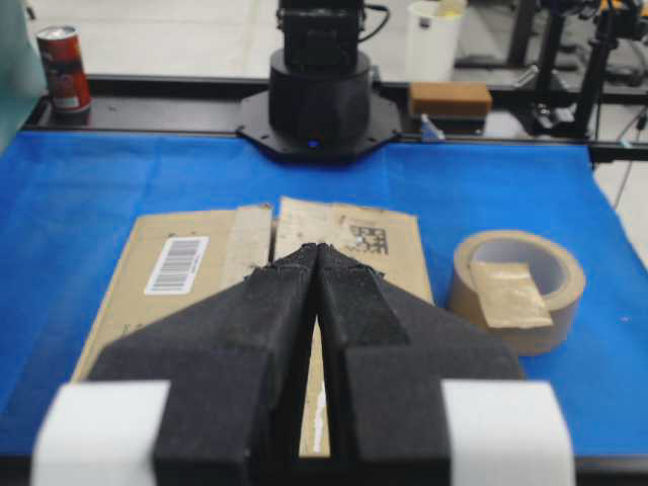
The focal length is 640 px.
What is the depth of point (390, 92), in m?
0.96
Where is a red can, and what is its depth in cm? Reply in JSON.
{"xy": [63, 66], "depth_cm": 88.5}
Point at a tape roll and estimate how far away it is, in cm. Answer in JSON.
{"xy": [542, 329], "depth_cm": 49.1}
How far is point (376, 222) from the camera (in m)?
0.44
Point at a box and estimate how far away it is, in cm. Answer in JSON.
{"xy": [192, 254], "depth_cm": 41.5}
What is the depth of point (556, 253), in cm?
54.0
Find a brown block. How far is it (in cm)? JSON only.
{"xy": [450, 99], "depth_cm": 90.6}
